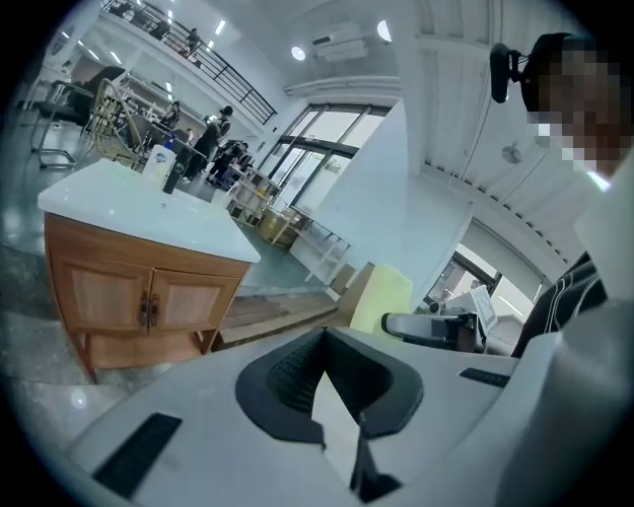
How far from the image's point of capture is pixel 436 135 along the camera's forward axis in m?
1.374

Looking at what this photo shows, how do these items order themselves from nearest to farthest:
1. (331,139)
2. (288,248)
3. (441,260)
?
(441,260) → (288,248) → (331,139)

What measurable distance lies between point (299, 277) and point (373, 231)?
1325 mm

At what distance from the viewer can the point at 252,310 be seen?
3.442 feet

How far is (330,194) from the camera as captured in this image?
2808 mm

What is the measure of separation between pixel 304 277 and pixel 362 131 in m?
3.749

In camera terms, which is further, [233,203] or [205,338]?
[233,203]

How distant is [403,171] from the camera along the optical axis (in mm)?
2210

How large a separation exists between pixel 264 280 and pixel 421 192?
8.374 ft

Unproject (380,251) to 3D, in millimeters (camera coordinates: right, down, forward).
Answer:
(956, -22, 2190)

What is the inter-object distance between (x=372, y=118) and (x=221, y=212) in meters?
4.533

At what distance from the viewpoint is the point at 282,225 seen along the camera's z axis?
249.8 cm

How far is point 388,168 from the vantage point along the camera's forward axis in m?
2.341

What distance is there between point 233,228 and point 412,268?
2.191 meters

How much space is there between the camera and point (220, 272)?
1.369 ft

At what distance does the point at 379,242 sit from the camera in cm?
222.1

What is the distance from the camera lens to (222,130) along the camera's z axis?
2342 mm

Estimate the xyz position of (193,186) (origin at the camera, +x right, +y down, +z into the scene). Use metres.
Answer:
(-2.431, -1.318, 2.398)

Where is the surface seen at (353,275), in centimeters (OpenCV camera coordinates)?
(55.9, 33.6, 229.7)

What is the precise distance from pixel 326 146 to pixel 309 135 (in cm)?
95.8

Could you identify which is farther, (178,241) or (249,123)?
(249,123)

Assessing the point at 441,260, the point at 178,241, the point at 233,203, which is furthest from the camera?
the point at 233,203

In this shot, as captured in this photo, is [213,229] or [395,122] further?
[395,122]
